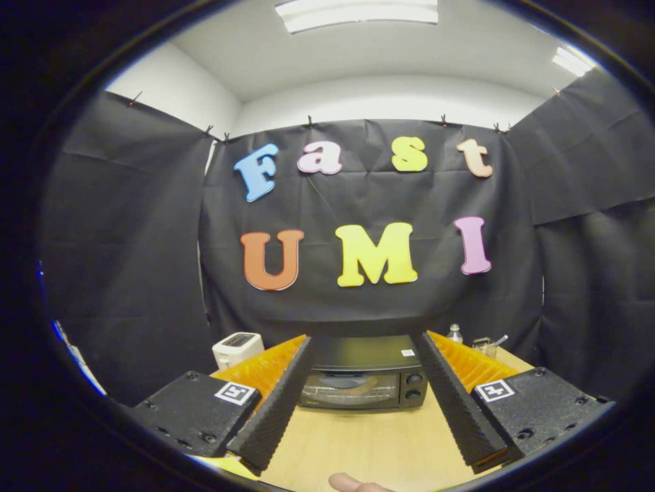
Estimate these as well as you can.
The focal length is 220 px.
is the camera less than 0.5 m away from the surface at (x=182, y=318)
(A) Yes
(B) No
B
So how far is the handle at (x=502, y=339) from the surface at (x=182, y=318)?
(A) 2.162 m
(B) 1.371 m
B
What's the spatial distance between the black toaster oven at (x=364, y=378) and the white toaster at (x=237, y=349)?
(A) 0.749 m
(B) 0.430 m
B
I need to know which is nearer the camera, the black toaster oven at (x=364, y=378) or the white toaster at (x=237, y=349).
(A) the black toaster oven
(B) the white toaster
A
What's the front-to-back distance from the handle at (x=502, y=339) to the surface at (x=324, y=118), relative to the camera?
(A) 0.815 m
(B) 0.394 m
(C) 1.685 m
A
